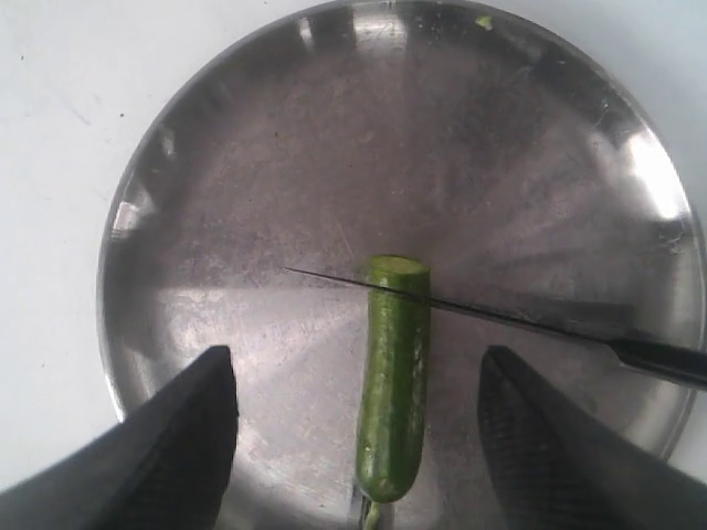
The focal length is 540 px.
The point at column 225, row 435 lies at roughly 10.9 cm from the camera.
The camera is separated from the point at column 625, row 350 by 23.5 cm.
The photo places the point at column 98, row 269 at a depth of 25.0 cm.
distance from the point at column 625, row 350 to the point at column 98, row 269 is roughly 23.5 cm
